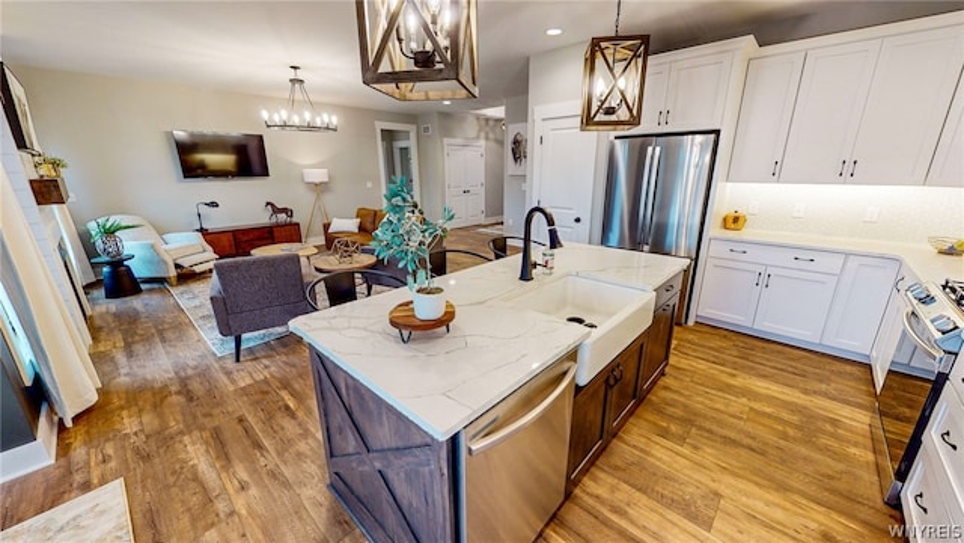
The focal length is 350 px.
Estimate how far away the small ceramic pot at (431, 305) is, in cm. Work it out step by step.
Endpoints: (411, 302), (447, 302)
Actual size ≈ 12.4 cm
Size in the image = 447 − 411 = 36 px
Distance = focal length × actual size ÷ size in the image = 350 × 12.4 ÷ 36 = 120.6 cm
